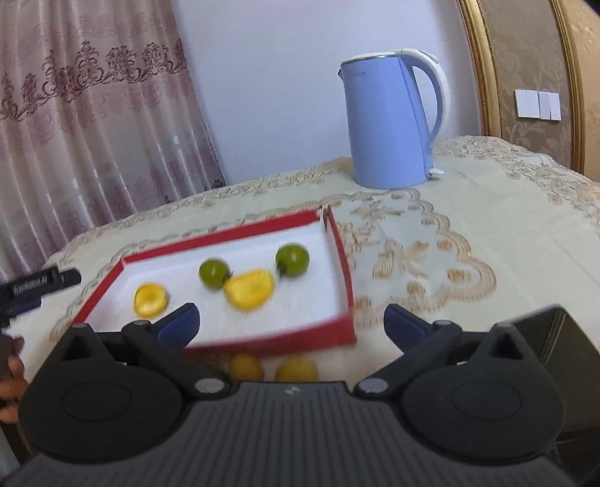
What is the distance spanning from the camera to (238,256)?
0.356 metres

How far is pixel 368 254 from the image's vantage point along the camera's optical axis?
0.298m

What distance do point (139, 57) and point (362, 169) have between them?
1.231 metres

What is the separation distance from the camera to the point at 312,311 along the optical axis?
0.799ft

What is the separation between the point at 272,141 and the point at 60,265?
3.312 feet

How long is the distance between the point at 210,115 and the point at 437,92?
1200mm

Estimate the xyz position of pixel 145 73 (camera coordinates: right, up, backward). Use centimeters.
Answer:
(-68.8, 77.3, -102.4)

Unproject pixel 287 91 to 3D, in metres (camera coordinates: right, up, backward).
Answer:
(-0.015, 0.632, -1.093)

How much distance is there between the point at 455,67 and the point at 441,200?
0.722 metres

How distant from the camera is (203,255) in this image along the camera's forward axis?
369 millimetres

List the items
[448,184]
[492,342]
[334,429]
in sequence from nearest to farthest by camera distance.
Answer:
[334,429] < [492,342] < [448,184]

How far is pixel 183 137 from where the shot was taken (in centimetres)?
125.7

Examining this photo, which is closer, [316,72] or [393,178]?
[393,178]

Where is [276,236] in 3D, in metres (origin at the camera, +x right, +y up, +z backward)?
(-0.018, 0.001, -0.359)

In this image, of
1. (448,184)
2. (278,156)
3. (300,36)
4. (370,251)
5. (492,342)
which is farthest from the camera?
(278,156)

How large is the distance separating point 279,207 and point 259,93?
2.946 feet

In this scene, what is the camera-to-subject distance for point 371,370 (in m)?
0.175

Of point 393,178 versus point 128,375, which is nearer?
point 128,375

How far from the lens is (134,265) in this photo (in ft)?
1.241

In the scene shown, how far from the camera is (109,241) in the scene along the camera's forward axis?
22.88 inches

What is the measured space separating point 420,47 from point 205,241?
0.970 meters

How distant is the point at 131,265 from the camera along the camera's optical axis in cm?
37.8

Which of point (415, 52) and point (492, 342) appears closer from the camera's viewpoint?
point (492, 342)
